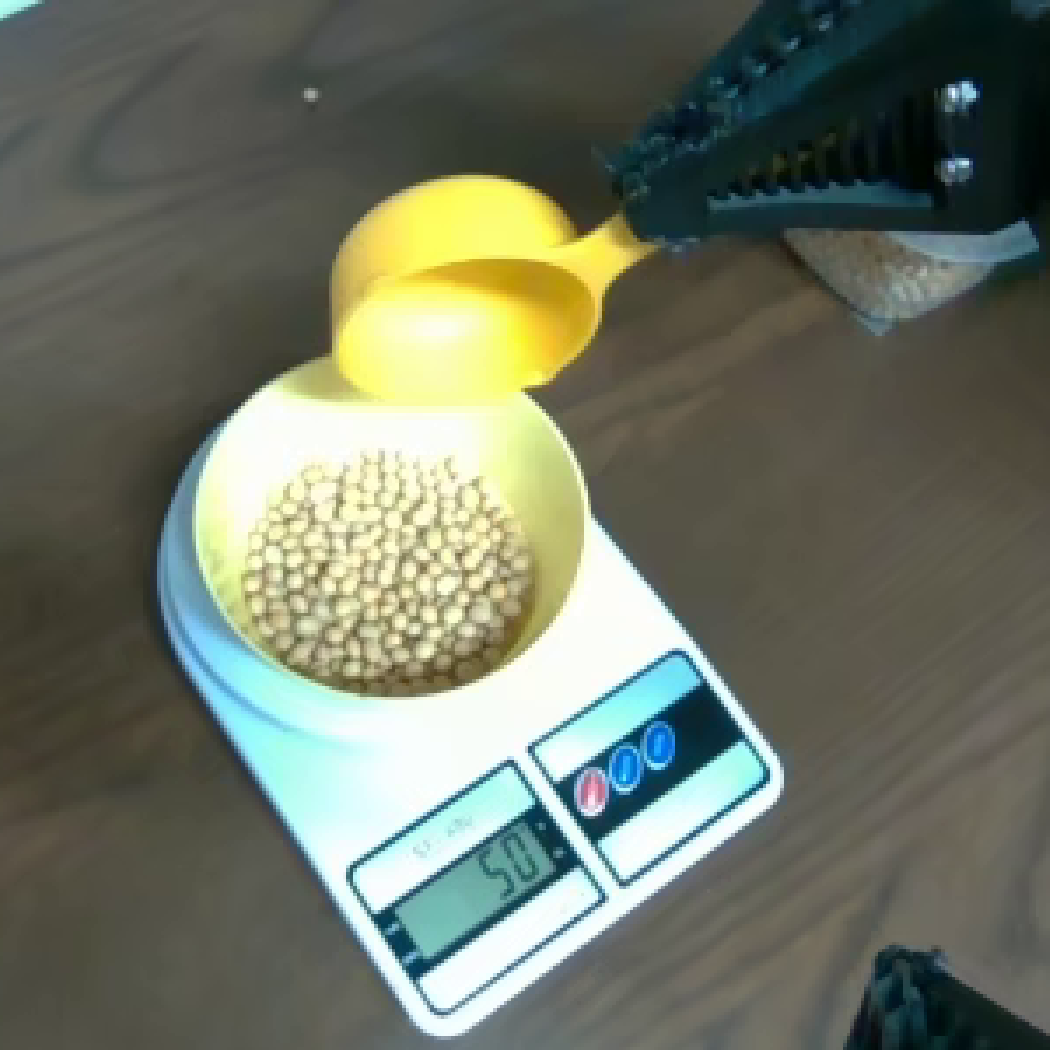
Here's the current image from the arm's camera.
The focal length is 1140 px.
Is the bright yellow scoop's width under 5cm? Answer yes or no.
No

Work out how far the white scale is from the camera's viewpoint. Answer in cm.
37.4

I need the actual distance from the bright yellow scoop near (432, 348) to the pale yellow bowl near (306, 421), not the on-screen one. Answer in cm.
10.2

